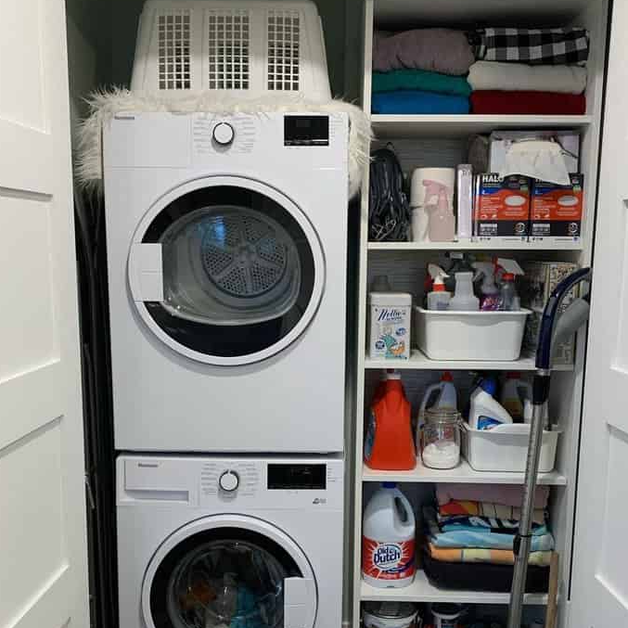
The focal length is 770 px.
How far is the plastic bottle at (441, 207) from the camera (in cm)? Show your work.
Edge pixels: (435, 180), (439, 242)
Physical span: about 17.1 cm
Span in pixels = sqrt((439 - 435)^2 + (242 - 180)^2) = 62 px
Distance from the camera = focal length * physical span / span in pixels = 770 * 17.1 / 62 = 212.4 cm
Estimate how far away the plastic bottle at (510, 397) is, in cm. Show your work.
Edge pixels: (513, 371), (513, 422)
Physical span: about 15.2 cm
Span in pixels = 422 - 371 = 51 px
Distance from the camera = focal length * physical span / span in pixels = 770 * 15.2 / 51 = 229.5 cm
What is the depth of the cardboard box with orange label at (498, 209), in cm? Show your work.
Edge pixels: (494, 173), (494, 237)
Physical span: about 17.3 cm
Span in pixels = 237 - 173 = 64 px
Distance from the camera = focal length * physical span / span in pixels = 770 * 17.3 / 64 = 208.1 cm
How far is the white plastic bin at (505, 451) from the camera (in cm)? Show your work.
Edge pixels: (463, 447), (557, 449)
Physical span: about 26.7 cm
Span in pixels = sqrt((557 - 463)^2 + (449 - 447)^2) = 94 px
Distance from the camera = focal length * physical span / span in pixels = 770 * 26.7 / 94 = 218.7 cm
